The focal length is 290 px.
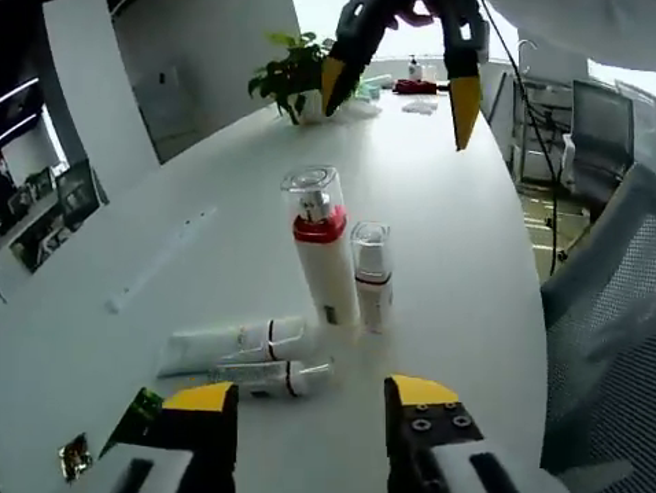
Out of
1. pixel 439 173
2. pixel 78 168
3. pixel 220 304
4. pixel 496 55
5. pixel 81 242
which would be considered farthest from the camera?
pixel 496 55

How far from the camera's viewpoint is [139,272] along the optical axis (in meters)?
0.445

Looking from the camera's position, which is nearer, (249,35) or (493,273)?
(493,273)

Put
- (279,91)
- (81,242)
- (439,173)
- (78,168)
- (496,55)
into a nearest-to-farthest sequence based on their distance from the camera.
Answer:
(439,173), (81,242), (279,91), (78,168), (496,55)

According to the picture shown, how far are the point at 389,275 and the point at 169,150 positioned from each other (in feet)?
12.551

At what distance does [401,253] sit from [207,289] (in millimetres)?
270

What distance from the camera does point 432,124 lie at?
0.794m

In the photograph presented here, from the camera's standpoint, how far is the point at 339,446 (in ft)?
0.655

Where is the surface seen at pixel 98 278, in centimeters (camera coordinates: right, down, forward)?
(-47.2, 6.5, 45.8)

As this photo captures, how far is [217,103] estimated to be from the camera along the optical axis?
105.04 inches

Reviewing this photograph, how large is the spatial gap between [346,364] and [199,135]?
339.7 cm

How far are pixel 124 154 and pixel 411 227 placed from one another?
9.547ft

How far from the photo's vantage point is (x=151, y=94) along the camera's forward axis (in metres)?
2.718

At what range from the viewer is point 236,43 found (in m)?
2.179

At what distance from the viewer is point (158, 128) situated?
3.017 metres

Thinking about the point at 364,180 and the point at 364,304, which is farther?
the point at 364,180

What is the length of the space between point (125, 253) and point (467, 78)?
2.124 feet

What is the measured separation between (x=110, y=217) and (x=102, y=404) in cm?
67.3

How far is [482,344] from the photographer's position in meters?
0.249

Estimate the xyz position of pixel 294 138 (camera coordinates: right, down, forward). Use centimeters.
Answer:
(-10.5, -34.7, 88.0)

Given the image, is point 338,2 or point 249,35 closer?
point 338,2

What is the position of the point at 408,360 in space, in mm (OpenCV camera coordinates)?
(78, 108, 255)

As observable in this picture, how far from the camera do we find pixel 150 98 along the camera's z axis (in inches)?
108.80
